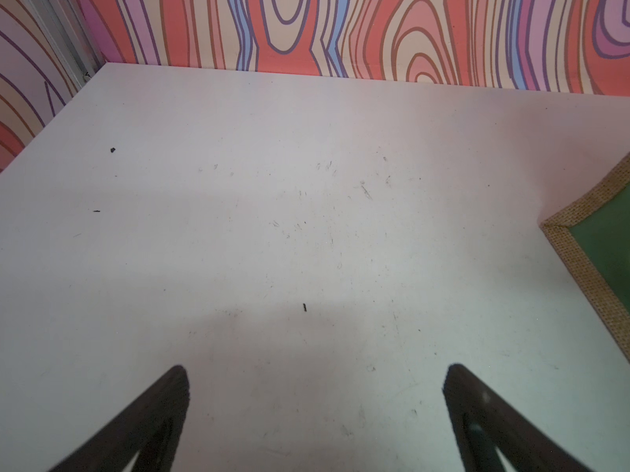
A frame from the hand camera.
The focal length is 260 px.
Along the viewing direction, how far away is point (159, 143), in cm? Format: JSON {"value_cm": 26}
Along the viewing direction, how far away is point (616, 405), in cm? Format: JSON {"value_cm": 16}
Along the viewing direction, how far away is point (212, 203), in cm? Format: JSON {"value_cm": 22}
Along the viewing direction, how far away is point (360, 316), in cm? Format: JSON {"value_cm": 18}
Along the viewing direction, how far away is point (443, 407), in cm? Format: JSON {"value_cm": 15}
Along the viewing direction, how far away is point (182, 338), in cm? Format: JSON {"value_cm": 16}
